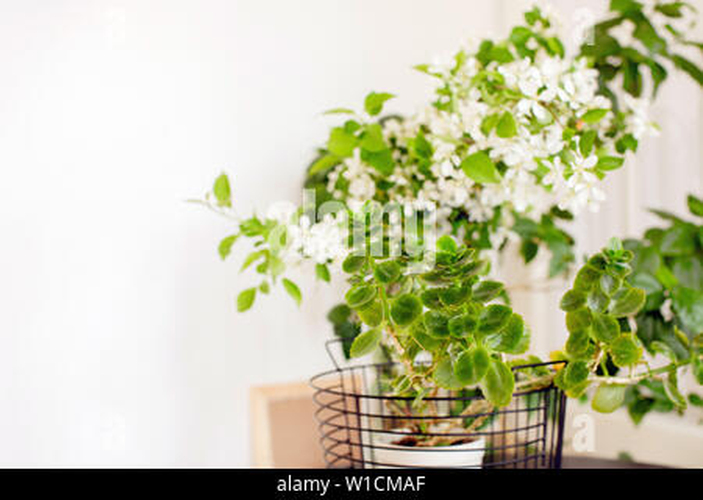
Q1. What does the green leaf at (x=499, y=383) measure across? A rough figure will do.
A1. The green leaf at (x=499, y=383): about 3 cm.

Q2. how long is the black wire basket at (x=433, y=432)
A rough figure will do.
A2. I'd say 27 cm.

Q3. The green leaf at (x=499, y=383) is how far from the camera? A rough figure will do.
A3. I'd estimate 90 cm.

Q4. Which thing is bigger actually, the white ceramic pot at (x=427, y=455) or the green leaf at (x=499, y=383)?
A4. The white ceramic pot, by longest dimension.

